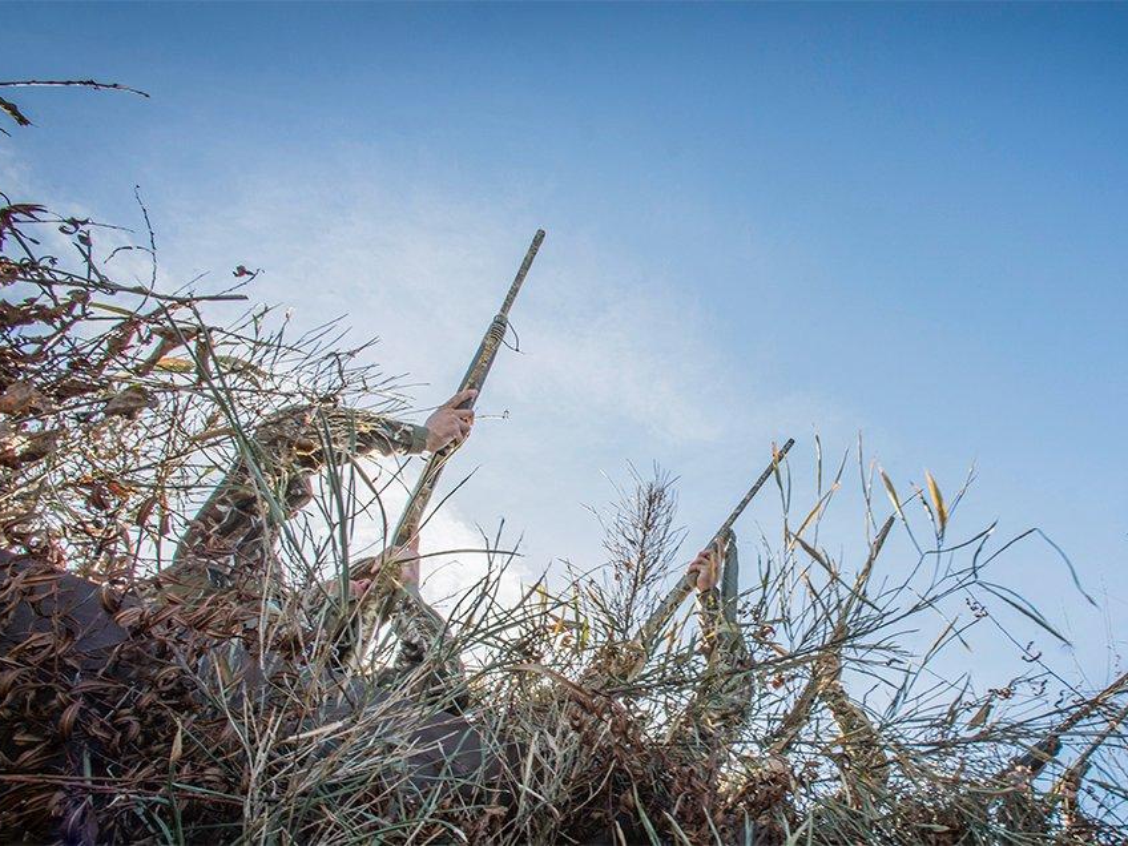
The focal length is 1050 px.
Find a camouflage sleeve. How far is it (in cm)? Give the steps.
Pixel: (277, 486)
Endpoints: (162, 577), (370, 413)
Size in pixels = sqrt((370 - 162)^2 + (577 - 413)^2) = 265 px
Actual size ≈ 55.0 cm
Depth = focal length * actual size / size in pixels = 1050 * 55.0 / 265 = 217.9 cm
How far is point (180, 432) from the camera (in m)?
2.260
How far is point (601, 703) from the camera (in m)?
1.937
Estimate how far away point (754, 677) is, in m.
2.090
